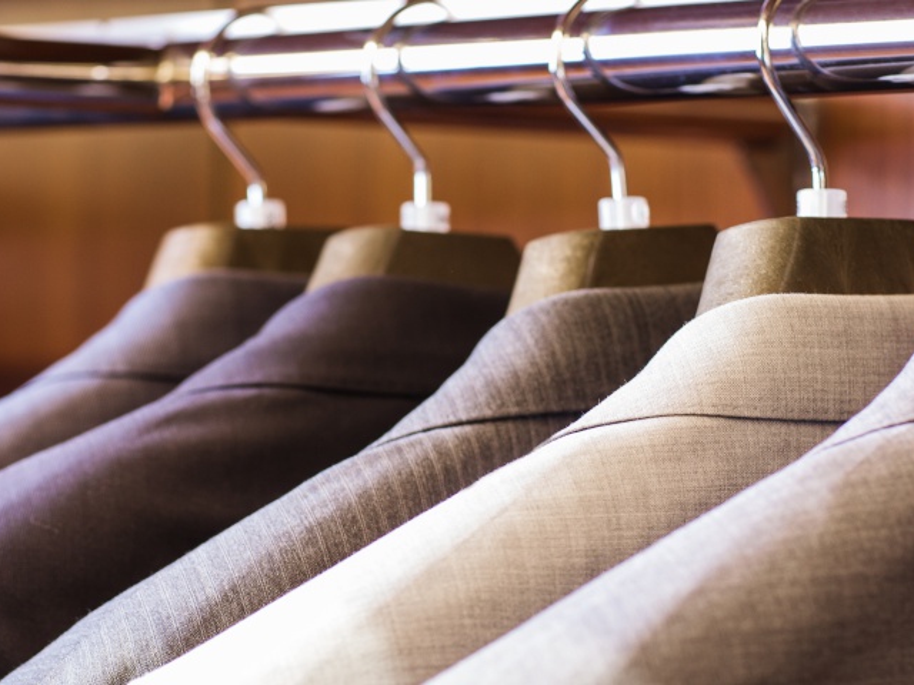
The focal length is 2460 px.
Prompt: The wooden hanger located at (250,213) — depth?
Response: ~146 centimetres

